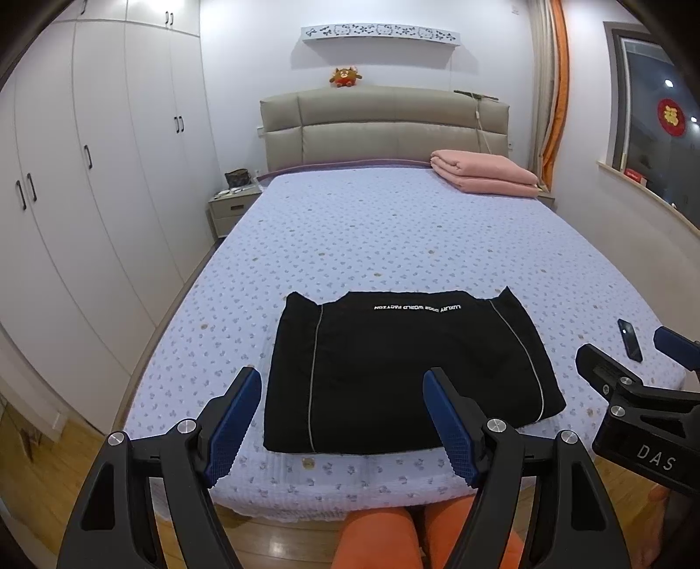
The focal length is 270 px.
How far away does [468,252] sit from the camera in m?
0.83

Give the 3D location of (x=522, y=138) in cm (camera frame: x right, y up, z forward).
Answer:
(154.8, 140.8, 169.0)

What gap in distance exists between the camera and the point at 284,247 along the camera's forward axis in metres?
0.89

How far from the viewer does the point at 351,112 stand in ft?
5.06

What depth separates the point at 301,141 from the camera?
64.56 inches

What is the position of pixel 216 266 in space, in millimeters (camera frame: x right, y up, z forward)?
(-429, 106, 816)

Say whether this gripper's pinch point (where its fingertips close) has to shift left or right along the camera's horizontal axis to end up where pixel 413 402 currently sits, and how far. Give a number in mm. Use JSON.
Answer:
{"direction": "right", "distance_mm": 108}

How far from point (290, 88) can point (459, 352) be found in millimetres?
2123

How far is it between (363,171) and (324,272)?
3.773 ft

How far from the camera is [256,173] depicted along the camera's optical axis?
1.99m

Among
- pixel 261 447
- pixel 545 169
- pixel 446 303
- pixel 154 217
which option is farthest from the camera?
pixel 545 169

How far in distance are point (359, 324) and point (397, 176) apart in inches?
52.87

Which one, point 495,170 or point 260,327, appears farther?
point 495,170

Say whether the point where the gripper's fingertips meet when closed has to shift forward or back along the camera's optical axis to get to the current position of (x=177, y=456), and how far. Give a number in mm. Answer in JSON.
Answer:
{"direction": "back", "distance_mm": 65}

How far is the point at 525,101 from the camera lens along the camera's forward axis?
145.5 cm

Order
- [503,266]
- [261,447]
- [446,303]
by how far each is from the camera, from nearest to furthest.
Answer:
1. [261,447]
2. [446,303]
3. [503,266]

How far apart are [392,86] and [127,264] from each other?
2029 mm

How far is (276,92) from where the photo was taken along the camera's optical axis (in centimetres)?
157.8

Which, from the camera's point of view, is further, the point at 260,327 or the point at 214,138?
the point at 214,138

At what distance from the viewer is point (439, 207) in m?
1.14

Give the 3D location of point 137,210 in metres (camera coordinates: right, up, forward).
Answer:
(-1.137, 0.481, 1.083)

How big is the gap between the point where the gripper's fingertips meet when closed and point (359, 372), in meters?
0.34

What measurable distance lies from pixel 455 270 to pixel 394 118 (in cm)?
142.9

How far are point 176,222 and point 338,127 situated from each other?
4.169 feet

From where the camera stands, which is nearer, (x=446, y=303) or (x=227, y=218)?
(x=446, y=303)

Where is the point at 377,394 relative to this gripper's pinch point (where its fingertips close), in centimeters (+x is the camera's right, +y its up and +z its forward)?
(5.1, -12.1, 29.1)

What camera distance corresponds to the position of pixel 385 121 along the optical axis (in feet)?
5.21
